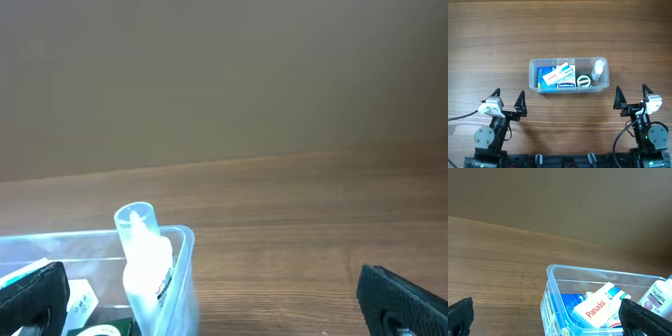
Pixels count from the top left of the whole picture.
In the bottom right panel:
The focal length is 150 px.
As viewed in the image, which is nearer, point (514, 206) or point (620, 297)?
point (620, 297)

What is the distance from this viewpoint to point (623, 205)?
24.61 inches

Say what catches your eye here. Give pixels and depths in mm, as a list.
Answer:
- container (552, 290): 225 mm
- Panadol box (598, 307): 263 mm

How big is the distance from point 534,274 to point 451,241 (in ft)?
0.836

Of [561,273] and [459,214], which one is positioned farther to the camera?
[459,214]

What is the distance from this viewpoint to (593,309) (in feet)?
0.846

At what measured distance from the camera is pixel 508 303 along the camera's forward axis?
0.986ft

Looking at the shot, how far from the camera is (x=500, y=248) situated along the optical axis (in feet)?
1.464

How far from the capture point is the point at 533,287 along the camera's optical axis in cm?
35.9

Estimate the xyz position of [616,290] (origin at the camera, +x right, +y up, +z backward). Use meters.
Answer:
(0.109, -0.076, -0.305)

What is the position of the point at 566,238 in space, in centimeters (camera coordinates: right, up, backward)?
(2.5, 5.7, -65.4)

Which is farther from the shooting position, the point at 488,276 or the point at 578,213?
the point at 578,213

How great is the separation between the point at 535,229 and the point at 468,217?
0.820 feet

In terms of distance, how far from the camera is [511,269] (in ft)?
1.274

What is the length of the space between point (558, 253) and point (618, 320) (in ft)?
0.997

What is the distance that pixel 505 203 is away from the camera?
52.2 cm

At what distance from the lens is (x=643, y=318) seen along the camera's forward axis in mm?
76

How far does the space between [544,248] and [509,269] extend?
169mm
